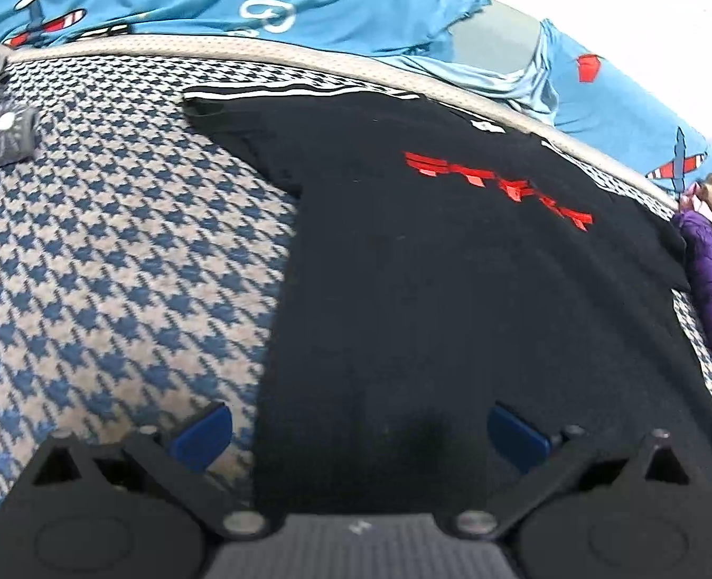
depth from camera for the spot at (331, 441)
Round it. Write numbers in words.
sixteen centimetres

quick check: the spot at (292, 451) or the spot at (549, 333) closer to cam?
the spot at (292, 451)

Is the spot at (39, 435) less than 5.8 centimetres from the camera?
no

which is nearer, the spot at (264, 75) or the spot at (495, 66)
the spot at (264, 75)

